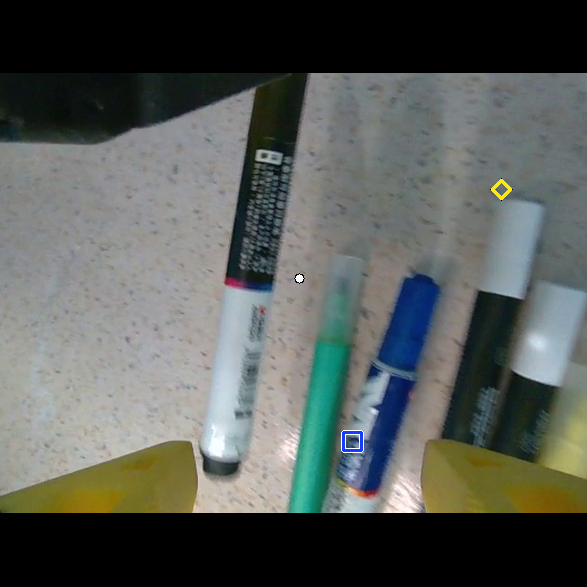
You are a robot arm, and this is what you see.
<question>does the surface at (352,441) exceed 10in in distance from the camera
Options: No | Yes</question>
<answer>No</answer>
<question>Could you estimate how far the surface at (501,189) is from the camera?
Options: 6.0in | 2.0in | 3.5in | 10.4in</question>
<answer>6.0in</answer>
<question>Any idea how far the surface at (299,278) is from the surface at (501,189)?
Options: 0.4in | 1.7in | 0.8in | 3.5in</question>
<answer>3.5in</answer>
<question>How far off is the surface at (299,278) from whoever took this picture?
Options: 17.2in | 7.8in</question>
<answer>7.8in</answer>
